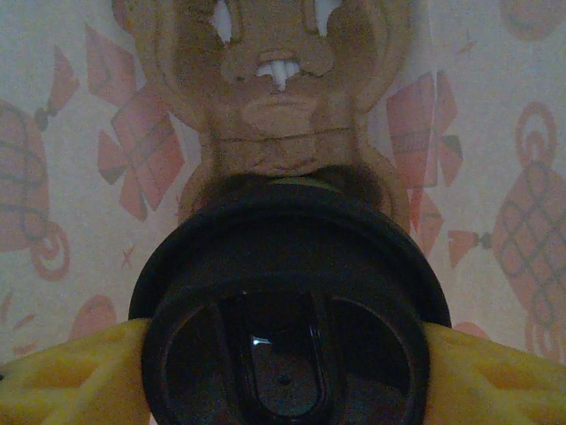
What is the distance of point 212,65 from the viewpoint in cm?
12.1

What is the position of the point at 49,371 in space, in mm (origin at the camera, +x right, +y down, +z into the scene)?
(-48, 33, 69)

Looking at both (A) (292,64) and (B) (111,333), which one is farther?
(A) (292,64)

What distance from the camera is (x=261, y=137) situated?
0.124 metres

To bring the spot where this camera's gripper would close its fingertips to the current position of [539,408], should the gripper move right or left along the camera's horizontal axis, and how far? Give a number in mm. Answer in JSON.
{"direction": "right", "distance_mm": 42}

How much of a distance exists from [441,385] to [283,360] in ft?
0.122

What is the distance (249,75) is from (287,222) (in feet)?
0.200

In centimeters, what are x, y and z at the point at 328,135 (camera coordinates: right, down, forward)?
(1.5, -2.7, 12.4)

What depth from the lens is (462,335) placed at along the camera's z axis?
8.2 centimetres

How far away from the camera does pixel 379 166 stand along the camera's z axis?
0.130m

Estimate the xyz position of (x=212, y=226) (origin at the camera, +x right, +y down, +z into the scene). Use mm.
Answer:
(-19, 4, 89)

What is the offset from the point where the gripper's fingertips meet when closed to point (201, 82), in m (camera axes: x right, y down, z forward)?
(-0.030, -0.080, 0.027)

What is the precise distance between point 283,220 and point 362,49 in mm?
70

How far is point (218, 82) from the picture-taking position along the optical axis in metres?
0.121

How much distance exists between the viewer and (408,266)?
0.089 metres

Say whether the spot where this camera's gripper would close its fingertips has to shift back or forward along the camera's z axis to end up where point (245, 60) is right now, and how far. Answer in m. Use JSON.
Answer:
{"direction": "forward", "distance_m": 0.026}

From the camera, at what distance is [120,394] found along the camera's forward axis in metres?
0.070

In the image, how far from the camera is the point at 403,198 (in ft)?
0.441

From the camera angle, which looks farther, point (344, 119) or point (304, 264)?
point (344, 119)

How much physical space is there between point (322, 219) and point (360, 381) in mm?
41

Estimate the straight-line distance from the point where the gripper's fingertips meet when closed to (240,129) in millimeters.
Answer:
72

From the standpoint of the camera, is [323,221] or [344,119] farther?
[344,119]

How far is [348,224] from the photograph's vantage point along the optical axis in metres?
0.088

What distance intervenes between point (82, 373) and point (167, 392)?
2.1 centimetres
